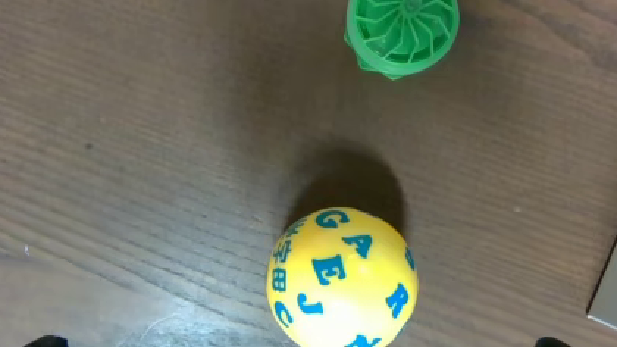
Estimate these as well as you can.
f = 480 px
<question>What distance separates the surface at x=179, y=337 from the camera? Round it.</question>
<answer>24 centimetres</answer>
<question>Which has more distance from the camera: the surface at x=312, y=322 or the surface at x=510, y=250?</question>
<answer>the surface at x=510, y=250</answer>
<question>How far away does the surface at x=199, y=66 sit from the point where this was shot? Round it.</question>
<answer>24 centimetres</answer>
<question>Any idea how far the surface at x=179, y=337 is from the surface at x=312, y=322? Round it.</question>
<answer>9 centimetres</answer>
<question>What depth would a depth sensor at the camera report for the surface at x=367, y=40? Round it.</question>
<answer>22 centimetres</answer>
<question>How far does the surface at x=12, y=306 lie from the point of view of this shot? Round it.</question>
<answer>24 centimetres</answer>
